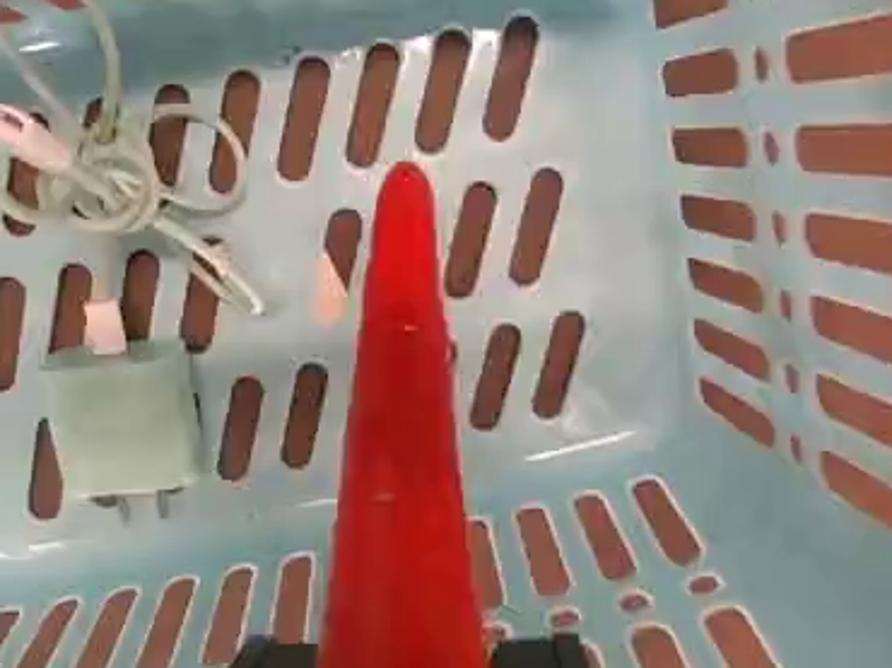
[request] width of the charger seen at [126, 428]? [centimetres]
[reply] 4.4 cm.
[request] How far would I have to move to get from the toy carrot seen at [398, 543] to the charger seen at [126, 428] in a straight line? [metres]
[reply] 0.176 m.
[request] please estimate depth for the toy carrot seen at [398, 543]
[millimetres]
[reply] 137 mm.
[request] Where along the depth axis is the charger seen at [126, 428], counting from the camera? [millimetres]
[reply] 284 mm.
